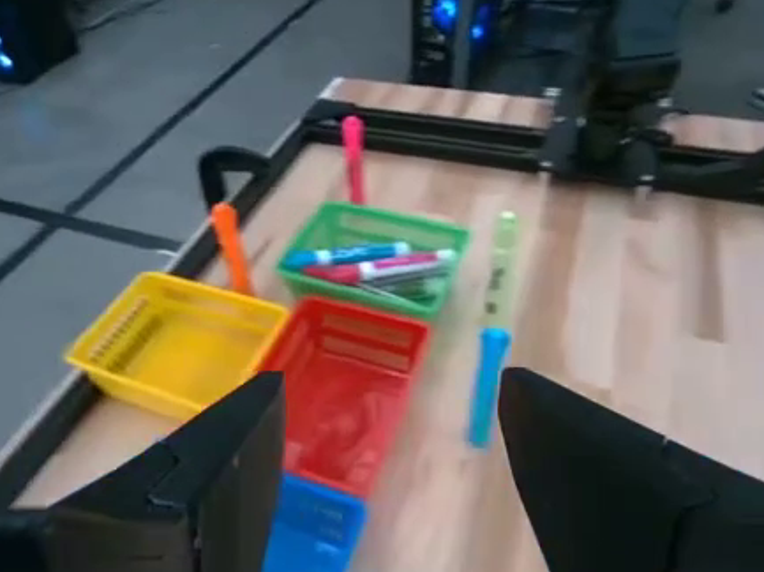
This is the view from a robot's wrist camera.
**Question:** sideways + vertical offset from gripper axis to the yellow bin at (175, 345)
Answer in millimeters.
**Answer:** 168 mm left, 164 mm down

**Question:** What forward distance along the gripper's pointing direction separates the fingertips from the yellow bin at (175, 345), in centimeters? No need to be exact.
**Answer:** about 38 cm

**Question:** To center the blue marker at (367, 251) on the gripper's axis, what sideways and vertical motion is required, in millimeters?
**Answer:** 9 mm right, 85 mm down

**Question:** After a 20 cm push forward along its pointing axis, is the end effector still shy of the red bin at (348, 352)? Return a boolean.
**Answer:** true

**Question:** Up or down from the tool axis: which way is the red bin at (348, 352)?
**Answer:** down

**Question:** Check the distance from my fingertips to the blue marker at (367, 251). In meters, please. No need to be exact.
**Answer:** about 0.43 m

